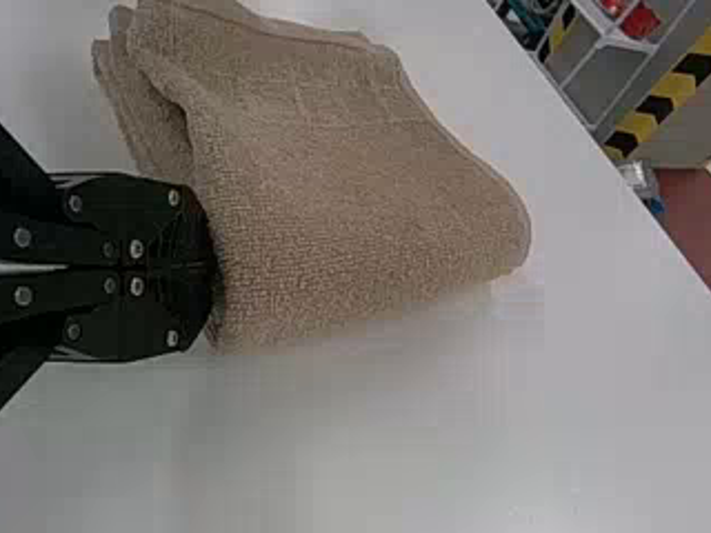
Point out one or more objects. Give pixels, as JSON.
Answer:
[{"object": "towel", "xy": [338, 200]}]

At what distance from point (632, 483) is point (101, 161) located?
0.313 meters

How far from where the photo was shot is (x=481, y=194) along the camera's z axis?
26.7 cm

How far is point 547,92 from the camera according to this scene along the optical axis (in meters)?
0.454

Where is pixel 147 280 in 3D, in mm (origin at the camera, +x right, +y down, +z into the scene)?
(-67, 5, 161)

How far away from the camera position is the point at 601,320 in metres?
0.296

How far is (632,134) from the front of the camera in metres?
1.968

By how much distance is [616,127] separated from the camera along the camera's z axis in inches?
78.67

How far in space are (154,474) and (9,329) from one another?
3.12 inches

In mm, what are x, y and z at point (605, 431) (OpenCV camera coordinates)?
(133, 88, 249)

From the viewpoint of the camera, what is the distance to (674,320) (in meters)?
0.319

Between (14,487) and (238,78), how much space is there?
0.210 metres

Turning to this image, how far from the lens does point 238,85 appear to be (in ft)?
0.873

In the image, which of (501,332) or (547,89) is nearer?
(501,332)

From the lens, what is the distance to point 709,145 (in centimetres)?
220.4

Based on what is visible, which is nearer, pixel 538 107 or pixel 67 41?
pixel 67 41

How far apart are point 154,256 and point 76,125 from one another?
13.7 centimetres

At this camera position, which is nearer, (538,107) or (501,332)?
(501,332)
